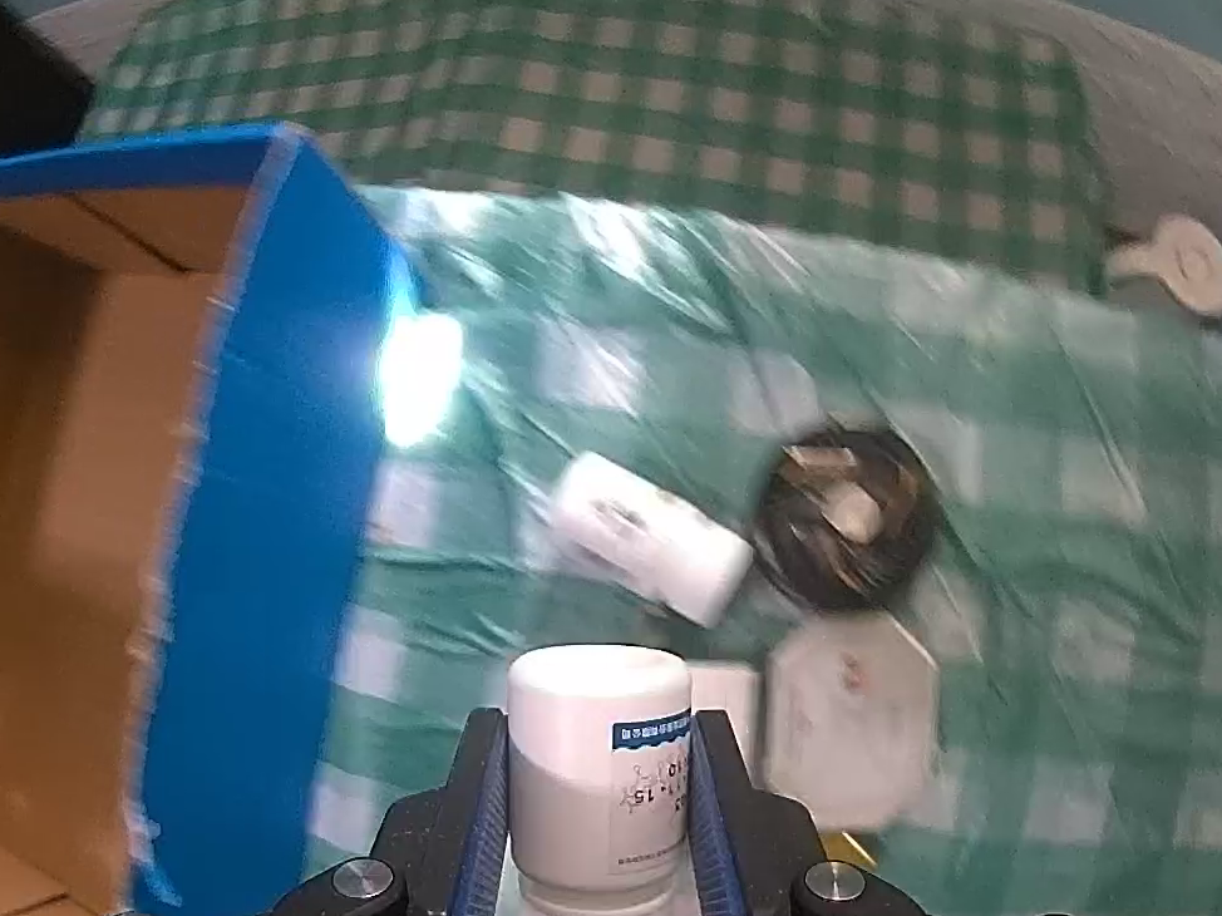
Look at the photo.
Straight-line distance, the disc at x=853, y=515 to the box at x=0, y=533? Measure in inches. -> About 15.1 inches apart.
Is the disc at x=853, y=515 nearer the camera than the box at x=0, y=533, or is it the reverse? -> The disc, by the look of it.
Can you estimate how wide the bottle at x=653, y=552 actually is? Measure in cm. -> Best guess: 3.1 centimeters.
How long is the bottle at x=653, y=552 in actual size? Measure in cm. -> 6.2 centimeters end to end.
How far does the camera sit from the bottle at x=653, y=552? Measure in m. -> I'd say 0.228 meters.
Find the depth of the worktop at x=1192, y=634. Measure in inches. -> Roughly 8.8 inches.
